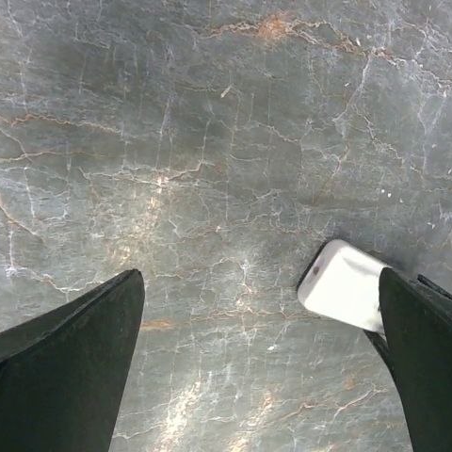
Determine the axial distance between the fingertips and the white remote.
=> 2.2 in
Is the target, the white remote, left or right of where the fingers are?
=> right
